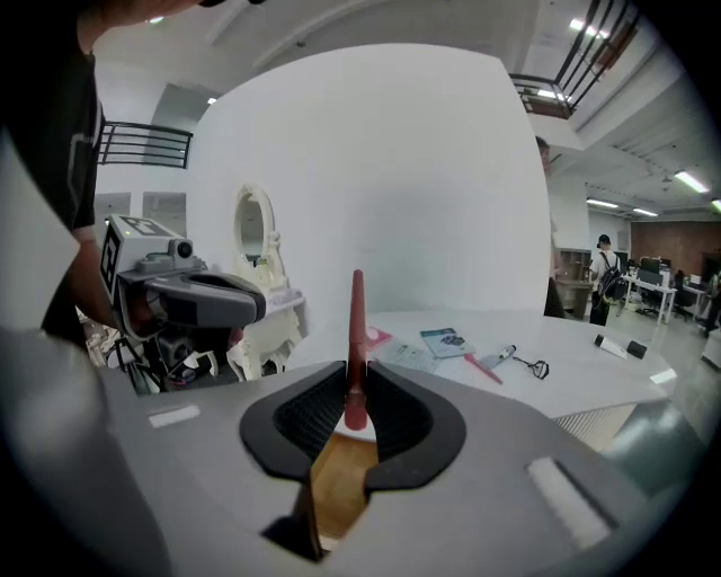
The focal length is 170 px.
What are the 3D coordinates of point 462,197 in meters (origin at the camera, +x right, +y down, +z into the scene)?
(0.408, -0.350, 0.575)

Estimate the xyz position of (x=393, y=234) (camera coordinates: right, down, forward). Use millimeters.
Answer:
(150, -224, 730)

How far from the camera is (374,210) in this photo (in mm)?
740

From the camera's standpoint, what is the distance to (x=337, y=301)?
94.2 cm

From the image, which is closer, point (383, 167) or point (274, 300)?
point (383, 167)

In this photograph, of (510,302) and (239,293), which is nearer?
(239,293)

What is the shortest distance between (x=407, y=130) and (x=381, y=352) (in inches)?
35.26

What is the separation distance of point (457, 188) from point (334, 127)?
2.357ft

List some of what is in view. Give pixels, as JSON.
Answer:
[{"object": "thin red tapered stick", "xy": [355, 326]}, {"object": "oval mirror", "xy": [257, 242]}]

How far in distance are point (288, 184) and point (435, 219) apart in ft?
2.87

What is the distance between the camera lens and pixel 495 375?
0.937 ft

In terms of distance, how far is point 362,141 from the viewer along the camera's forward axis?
0.68 metres

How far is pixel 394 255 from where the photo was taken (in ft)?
2.46

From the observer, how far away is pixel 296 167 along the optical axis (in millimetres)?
870

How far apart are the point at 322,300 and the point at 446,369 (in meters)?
0.77

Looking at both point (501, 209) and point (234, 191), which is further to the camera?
point (234, 191)

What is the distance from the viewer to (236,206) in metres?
1.13

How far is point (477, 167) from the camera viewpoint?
0.52 metres
